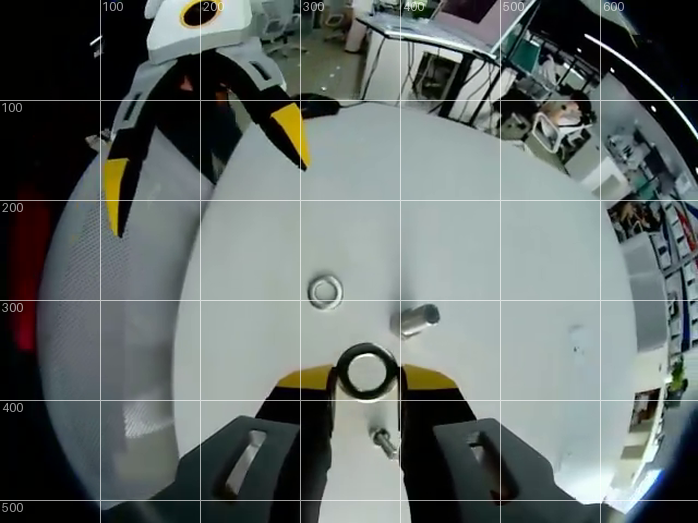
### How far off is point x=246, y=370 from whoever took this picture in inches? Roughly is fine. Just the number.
8

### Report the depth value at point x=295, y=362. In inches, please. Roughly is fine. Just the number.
8

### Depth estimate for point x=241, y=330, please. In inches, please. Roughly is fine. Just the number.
8

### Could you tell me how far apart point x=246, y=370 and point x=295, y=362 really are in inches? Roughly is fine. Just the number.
2

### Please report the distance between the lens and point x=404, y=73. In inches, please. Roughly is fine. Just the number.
53

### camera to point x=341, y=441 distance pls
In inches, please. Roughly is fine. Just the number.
7

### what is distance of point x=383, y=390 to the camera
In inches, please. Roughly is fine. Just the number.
5

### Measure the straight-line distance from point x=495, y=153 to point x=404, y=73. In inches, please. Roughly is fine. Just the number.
64

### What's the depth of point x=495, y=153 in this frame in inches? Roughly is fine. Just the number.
15

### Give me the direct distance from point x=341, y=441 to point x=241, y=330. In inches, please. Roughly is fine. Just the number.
6

